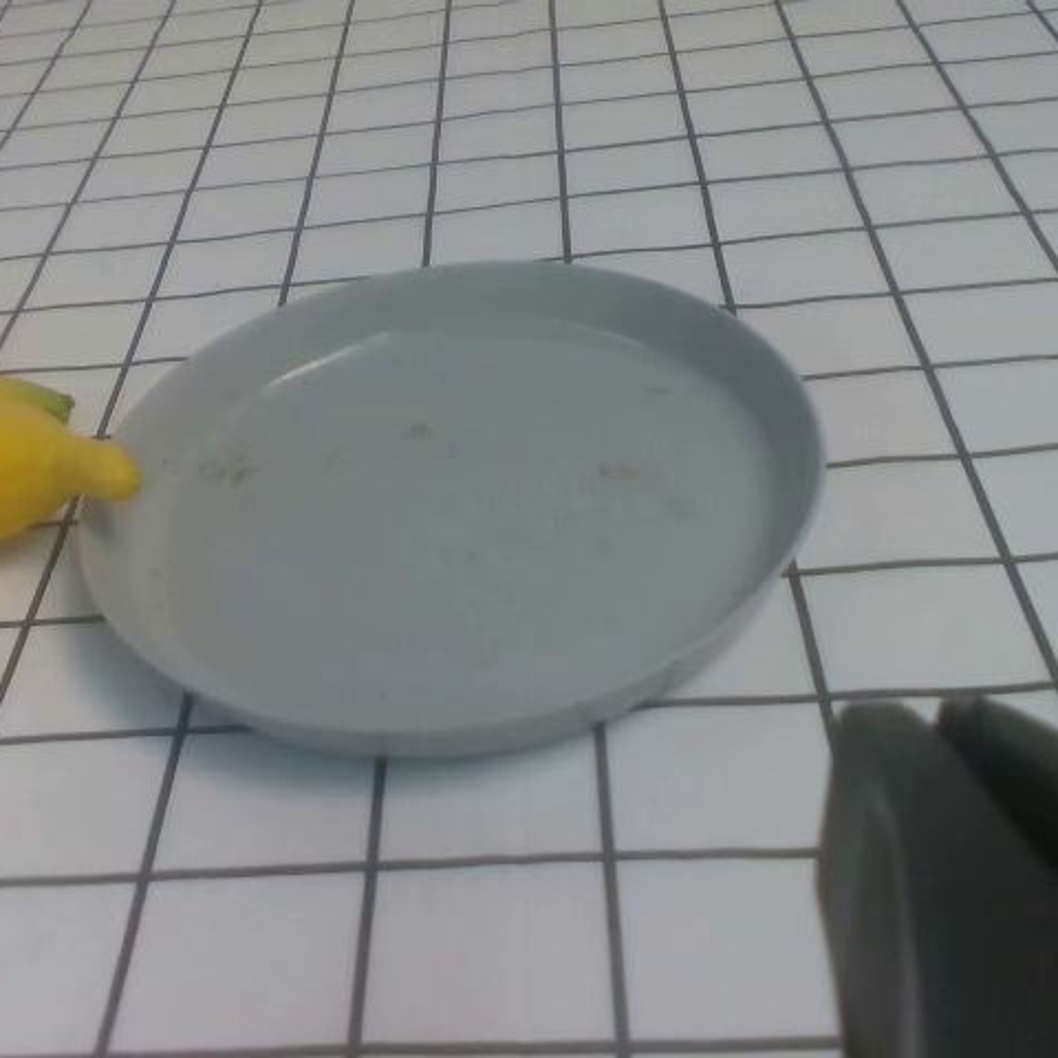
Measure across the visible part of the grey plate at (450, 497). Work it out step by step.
True span ~ 18.6 cm
Edge pixels: (85, 568), (821, 455)
Span in the image = sqrt((821 - 85)**2 + (568 - 455)**2) = 745 px
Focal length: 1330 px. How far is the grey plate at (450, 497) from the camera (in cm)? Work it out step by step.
Distance = focal length * true span / span in the image = 1330 * 18.6 / 745 = 33.2 cm
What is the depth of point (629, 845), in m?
0.274
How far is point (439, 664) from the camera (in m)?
0.314
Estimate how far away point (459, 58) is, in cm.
59.7
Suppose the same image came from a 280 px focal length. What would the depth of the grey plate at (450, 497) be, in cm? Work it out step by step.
Distance = focal length * true span / span in the image = 280 * 18.6 / 745 = 7.0 cm
